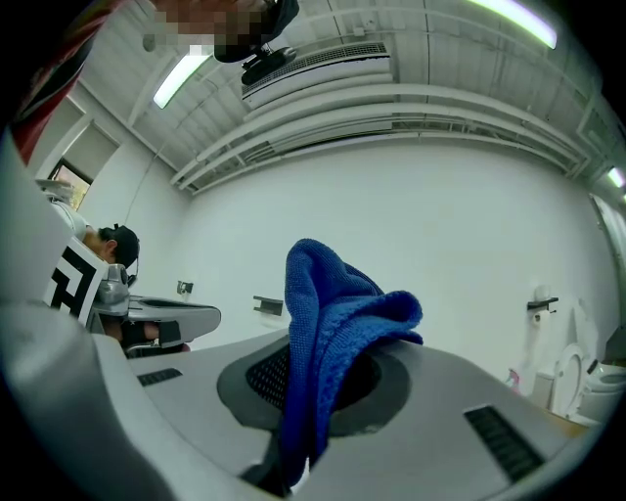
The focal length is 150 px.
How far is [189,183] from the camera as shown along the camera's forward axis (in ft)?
6.436

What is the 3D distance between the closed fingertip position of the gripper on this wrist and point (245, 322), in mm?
1098

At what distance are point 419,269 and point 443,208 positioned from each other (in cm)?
50.0

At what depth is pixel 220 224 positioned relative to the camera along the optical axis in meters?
1.580

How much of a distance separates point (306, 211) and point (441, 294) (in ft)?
3.556

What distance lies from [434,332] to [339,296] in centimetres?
85.9

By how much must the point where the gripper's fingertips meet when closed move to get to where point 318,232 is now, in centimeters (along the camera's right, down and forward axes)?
(2.4, -20.0, 95.3)

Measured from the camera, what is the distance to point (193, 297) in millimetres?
1280

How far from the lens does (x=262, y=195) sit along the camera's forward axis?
1497 millimetres

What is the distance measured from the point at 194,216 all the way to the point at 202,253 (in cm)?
109.0

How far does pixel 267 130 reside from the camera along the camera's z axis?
4.408 feet

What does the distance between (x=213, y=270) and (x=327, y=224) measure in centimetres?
120.0

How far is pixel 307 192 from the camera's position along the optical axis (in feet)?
4.181

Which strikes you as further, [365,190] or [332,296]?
[365,190]

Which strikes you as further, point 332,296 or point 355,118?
point 355,118

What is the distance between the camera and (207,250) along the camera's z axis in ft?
4.878

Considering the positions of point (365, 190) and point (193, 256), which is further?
point (193, 256)

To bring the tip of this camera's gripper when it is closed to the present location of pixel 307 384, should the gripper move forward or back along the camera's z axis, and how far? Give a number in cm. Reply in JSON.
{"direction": "back", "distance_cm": 3.8}

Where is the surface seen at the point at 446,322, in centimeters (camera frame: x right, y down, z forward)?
(68.3, 36.5, 57.9)

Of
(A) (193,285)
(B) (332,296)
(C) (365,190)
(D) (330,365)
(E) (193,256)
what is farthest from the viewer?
(E) (193,256)

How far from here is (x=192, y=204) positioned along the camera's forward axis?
2.329 metres

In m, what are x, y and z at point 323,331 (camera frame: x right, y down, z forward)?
(0.004, 0.045, 0.078)

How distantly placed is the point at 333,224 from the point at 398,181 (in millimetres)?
641

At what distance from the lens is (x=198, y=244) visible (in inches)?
64.19

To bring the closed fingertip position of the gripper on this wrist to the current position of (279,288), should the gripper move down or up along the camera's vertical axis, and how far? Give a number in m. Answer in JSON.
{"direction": "down", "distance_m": 0.190}

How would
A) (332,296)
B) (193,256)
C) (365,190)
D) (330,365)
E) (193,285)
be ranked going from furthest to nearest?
(193,256)
(193,285)
(365,190)
(332,296)
(330,365)

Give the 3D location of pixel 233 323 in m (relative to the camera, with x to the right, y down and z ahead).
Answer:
(-0.639, 0.546, 0.990)
